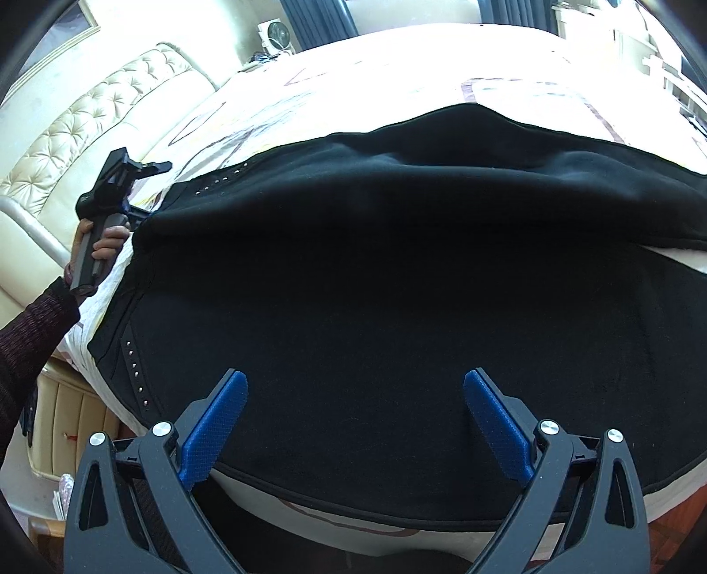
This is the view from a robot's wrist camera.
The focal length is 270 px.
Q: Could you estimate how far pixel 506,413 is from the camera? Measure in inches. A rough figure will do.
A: Estimated at 3 in.
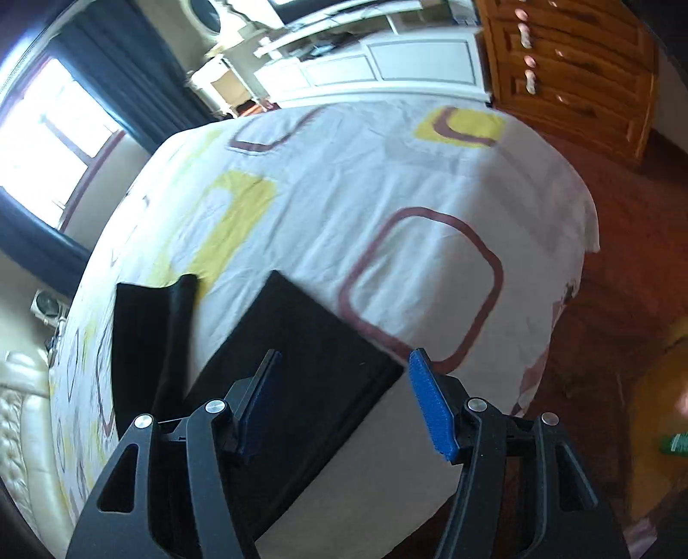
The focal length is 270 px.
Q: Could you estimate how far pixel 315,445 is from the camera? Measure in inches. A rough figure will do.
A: Estimated at 5 in.
